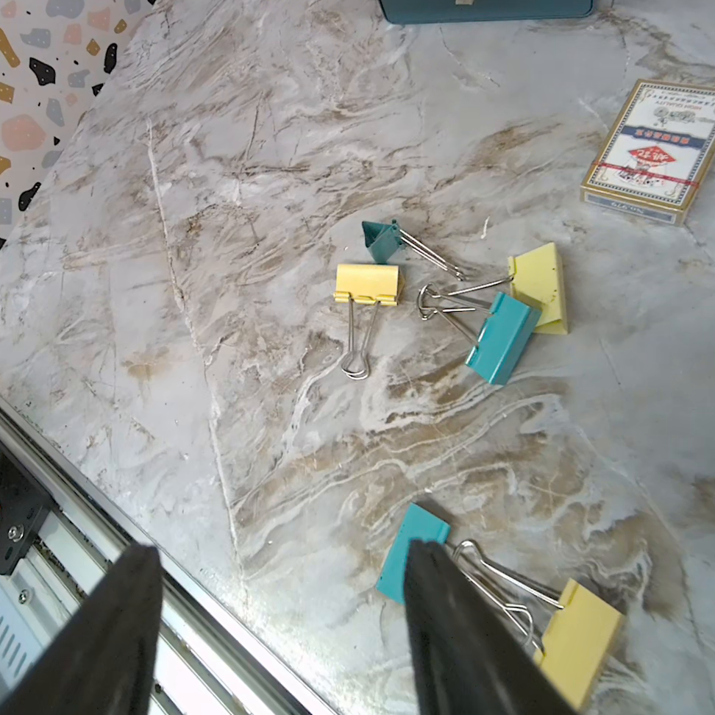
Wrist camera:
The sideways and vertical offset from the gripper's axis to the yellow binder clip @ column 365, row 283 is 0.059 m right and 0.080 m down.
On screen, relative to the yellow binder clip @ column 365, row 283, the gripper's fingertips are lower.
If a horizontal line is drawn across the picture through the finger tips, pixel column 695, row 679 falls below it.
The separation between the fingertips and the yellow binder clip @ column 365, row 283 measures 0.294 m.
